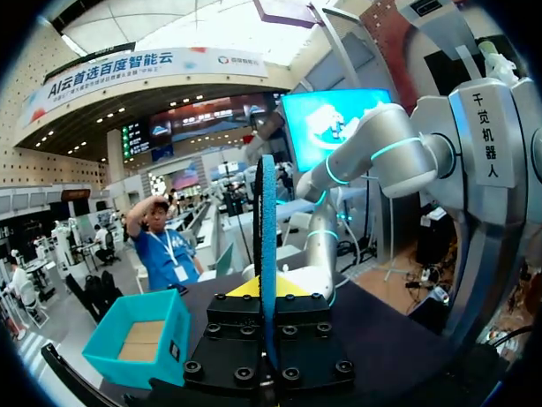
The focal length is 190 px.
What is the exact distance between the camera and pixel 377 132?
0.949ft

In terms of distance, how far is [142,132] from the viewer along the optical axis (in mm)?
5969

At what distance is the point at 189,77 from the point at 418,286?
7937 mm

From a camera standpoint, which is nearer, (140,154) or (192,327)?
(192,327)

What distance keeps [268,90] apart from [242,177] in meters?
5.72

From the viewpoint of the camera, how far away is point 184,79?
16.730ft

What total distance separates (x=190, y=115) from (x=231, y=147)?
221.6cm

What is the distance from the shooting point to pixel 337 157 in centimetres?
43.1

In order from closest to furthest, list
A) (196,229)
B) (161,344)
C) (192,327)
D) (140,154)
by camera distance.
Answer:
(161,344) < (192,327) < (196,229) < (140,154)

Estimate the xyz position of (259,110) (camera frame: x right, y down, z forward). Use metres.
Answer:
(-0.438, -3.731, 6.867)

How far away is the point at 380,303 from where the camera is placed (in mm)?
468

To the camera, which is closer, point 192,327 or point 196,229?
point 192,327

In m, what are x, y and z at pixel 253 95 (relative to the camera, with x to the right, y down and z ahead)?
(-0.699, -4.424, 6.749)

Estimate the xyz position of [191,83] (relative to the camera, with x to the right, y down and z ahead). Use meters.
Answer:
(-2.824, -4.320, 5.262)

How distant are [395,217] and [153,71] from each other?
7.88m

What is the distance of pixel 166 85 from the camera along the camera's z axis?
4833 millimetres

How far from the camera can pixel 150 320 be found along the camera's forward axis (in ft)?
1.79

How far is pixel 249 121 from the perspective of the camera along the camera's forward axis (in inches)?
270.17

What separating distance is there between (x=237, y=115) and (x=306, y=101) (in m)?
6.23

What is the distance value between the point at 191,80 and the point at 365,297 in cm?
741.2

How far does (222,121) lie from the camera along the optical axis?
261.05 inches

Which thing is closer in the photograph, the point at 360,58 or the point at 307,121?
the point at 307,121

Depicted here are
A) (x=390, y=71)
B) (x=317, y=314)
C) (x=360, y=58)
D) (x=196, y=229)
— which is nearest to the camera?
(x=317, y=314)
